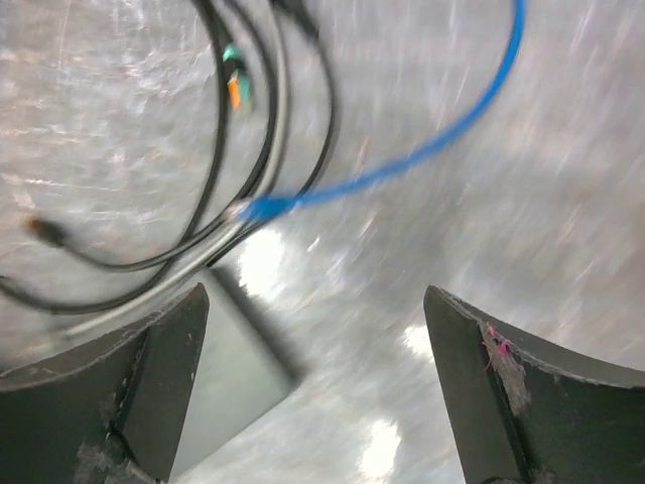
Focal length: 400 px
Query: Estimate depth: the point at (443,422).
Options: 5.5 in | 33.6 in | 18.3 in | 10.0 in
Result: 10.0 in
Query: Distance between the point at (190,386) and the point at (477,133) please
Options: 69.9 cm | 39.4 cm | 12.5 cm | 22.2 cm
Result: 22.2 cm
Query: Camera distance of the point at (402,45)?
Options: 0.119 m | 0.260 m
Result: 0.260 m
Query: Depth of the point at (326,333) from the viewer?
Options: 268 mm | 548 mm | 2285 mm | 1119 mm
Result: 268 mm
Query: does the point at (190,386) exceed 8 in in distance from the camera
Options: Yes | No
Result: No
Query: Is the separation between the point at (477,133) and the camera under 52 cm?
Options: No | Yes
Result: Yes
